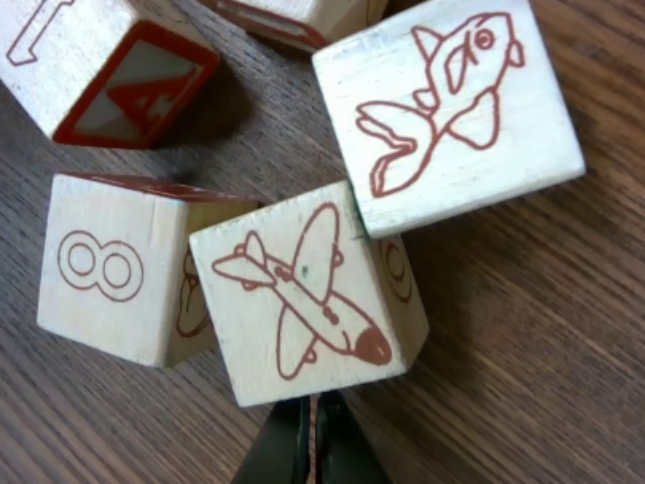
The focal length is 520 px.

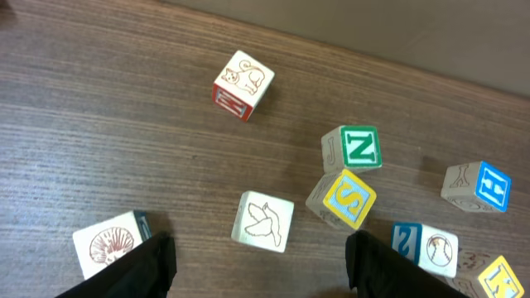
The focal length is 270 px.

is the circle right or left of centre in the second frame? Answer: right
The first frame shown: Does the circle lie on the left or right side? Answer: left
